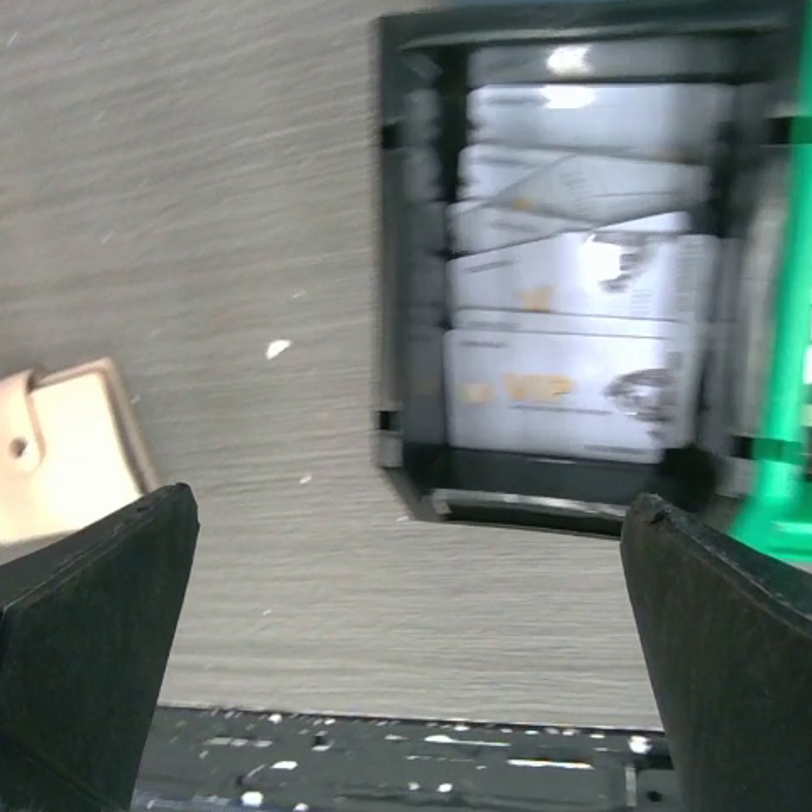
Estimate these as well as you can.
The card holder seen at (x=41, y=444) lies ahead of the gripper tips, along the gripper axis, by 135 millimetres.
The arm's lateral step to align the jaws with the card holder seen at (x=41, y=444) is 180 millimetres to the left.
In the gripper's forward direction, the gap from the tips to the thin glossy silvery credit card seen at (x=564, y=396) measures 111 millimetres.
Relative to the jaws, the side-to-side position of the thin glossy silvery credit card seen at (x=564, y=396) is 61 millimetres to the right.
